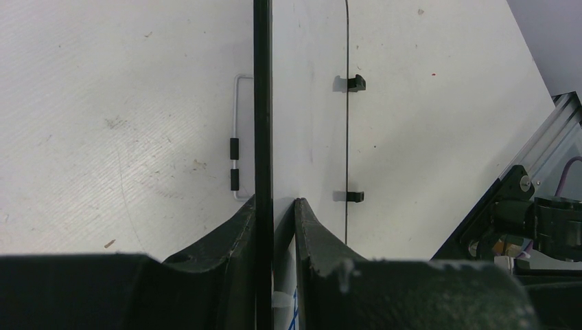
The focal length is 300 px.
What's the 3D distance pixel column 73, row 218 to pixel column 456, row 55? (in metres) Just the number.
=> 0.582
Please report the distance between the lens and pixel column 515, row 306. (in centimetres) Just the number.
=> 3.2
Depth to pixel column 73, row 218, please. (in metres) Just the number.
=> 0.305
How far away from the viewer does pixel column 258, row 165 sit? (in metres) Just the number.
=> 0.109
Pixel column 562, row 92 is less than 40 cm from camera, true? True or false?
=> false
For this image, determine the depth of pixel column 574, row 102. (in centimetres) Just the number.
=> 60.1
